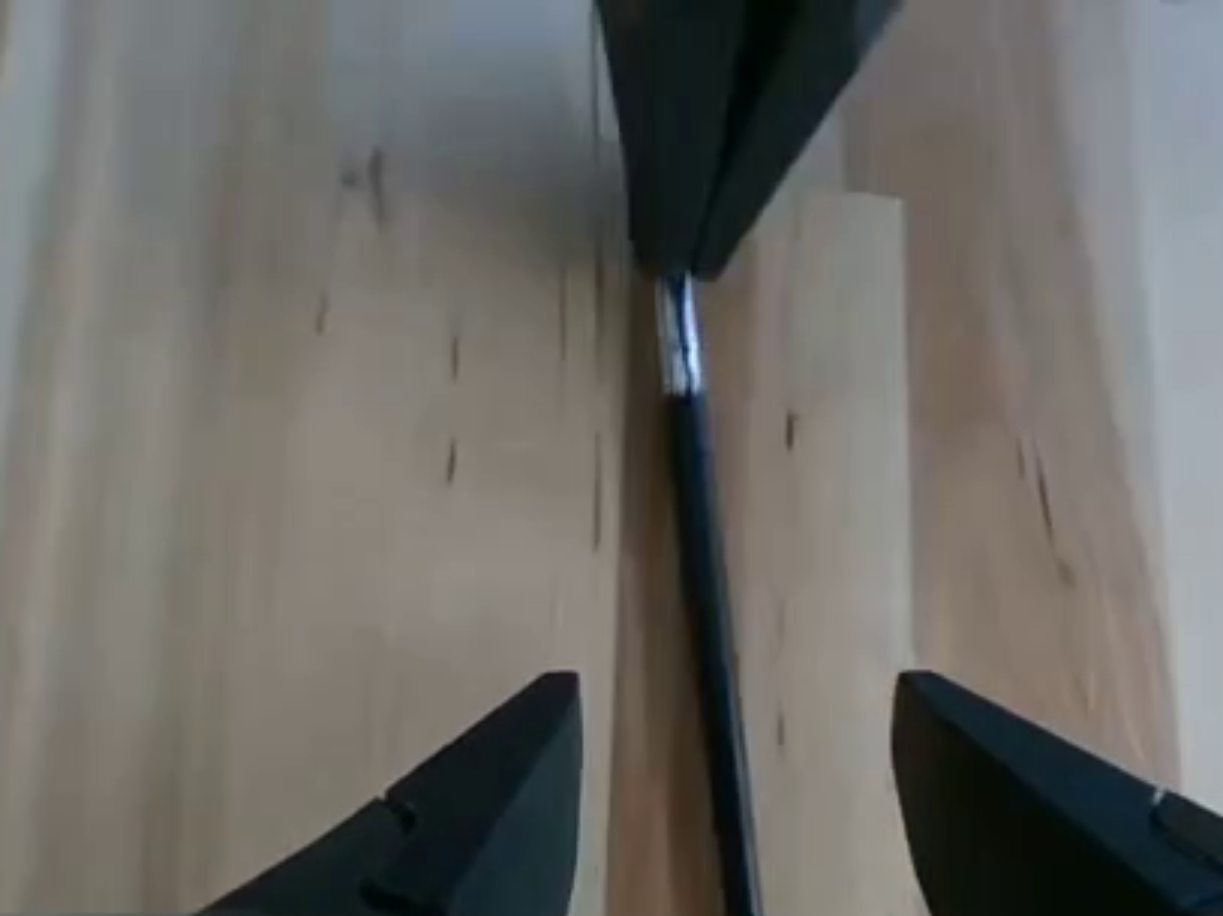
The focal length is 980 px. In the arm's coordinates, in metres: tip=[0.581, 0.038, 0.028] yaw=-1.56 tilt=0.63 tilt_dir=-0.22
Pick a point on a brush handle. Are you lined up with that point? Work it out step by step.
Brush handle: pixel (707, 692)
Spot straight below the gripper: (709, 719)
Gap right in the picture ~ 0.000 m
Gap up in the picture ~ 0.003 m
Picture right, in the arm's axes = (cos(yaw), sin(yaw)) = (cos(-1.56), sin(-1.56)) = (0.011, -1.000)
Picture up, in the arm's axes = (-sin(yaw), cos(yaw)) = (1.000, 0.011)
Move = gap right * picture right + gap up * picture up = 0.000 * (0.011, -1.000) + 0.003 * (1.000, 0.011) = (0.003, 0.000) m
Target = tip + move = (0.581, 0.038) + (0.003, 0.000) = (0.584, 0.038) m
Length of the move = sqrt(0.003**2 + 0.000**2) = 0.003 m
Lined up (within 0.02 m)? 0.003 < 0.02, so yes
